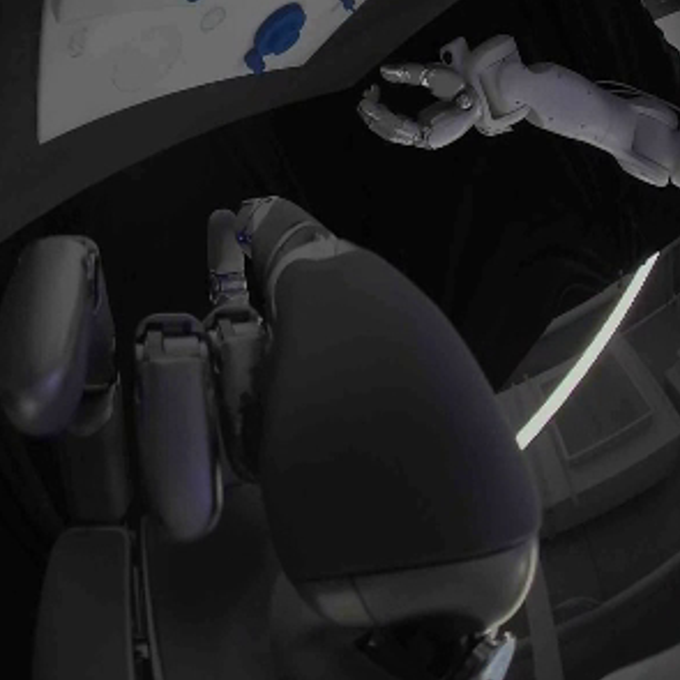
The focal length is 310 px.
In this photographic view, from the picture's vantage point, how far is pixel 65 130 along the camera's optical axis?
15.7 centimetres

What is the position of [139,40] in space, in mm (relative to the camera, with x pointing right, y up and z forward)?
(-138, 168, 145)

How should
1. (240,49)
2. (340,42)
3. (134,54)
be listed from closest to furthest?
(134,54) < (240,49) < (340,42)

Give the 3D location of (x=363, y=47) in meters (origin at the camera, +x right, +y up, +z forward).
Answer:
(0.060, 0.460, 0.504)

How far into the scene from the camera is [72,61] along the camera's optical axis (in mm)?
112

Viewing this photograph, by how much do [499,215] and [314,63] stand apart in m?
0.850

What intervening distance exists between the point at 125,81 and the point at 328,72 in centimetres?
47.8

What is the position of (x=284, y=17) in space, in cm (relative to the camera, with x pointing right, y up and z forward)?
(-4.7, 24.9, 22.9)

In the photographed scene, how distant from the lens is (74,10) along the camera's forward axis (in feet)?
0.250

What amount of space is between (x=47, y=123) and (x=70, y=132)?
4.4 cm

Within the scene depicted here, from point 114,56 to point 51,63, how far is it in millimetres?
50

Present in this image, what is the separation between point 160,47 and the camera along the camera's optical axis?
168 millimetres

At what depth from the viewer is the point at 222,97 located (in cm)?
34.6

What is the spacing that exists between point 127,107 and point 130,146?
8.4 cm

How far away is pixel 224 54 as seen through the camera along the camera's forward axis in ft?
0.789

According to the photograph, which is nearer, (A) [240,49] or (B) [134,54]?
(B) [134,54]

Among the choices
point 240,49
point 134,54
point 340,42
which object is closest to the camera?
point 134,54

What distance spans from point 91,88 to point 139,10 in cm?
7.8

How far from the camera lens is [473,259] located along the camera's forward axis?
1.091 meters

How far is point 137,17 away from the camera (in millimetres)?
124

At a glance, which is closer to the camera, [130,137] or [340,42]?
[130,137]

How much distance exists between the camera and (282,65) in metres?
0.360
